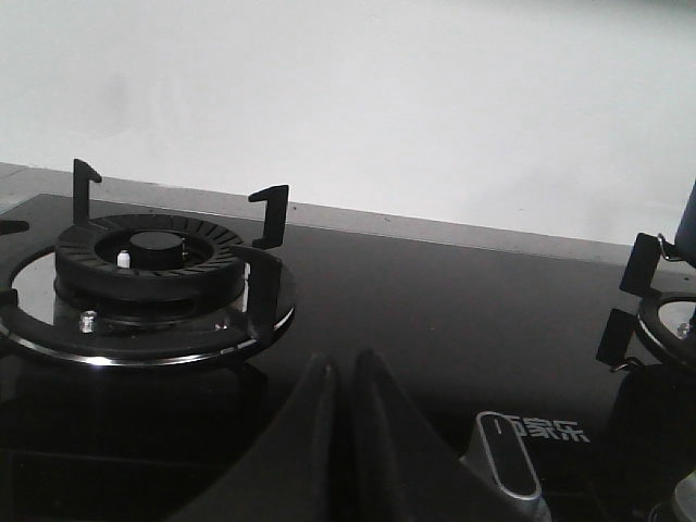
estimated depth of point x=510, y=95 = 571 millimeters.
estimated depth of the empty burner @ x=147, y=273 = 300 millimeters.
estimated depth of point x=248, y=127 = 573 millimeters.
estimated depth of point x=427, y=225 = 591 millimeters.
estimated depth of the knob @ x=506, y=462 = 184 millimeters.
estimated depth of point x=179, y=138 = 578 millimeters.
